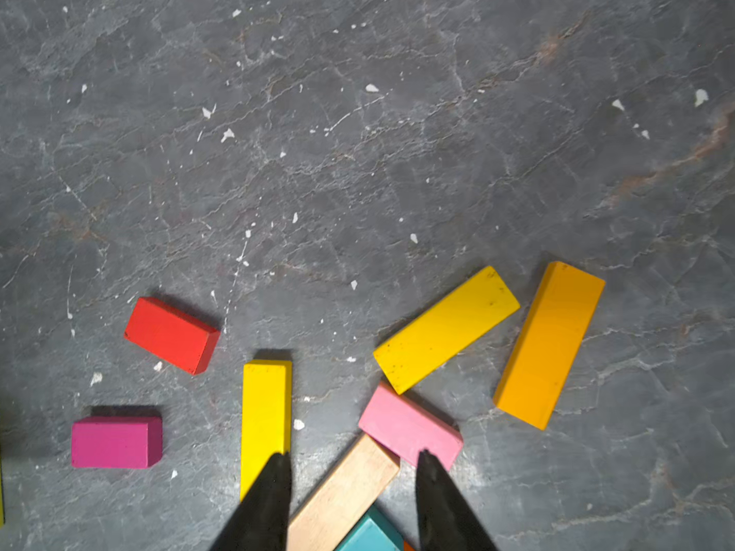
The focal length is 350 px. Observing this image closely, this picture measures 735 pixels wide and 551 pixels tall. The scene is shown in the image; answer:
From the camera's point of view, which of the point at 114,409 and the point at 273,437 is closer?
the point at 273,437

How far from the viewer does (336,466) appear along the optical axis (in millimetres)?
227

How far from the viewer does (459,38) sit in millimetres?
244

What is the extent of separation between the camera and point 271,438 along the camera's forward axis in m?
0.23

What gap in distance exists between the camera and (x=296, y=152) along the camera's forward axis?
0.25 meters

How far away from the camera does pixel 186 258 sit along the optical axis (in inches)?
10.04

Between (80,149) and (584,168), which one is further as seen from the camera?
(80,149)

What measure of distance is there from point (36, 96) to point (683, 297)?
0.49 meters

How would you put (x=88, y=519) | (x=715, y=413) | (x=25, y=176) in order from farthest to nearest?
1. (x=25, y=176)
2. (x=88, y=519)
3. (x=715, y=413)

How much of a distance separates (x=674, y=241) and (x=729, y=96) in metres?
0.09

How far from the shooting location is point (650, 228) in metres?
0.22

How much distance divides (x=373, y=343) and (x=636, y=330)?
0.543 feet

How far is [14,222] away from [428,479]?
1.190 feet

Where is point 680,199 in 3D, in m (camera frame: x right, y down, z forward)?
(0.197, -0.045, 0.223)

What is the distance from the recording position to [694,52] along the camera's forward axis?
0.744 feet

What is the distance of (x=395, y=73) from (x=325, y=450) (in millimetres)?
251

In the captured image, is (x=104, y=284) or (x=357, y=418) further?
(x=104, y=284)

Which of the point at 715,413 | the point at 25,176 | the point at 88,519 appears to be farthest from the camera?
the point at 25,176

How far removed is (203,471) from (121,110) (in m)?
0.27

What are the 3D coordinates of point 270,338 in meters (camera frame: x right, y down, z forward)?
(-0.069, 0.042, 0.246)

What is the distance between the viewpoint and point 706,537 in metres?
0.21

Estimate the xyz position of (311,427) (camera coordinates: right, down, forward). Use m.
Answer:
(-0.039, 0.098, 0.240)

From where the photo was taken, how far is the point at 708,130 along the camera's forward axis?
0.733 ft
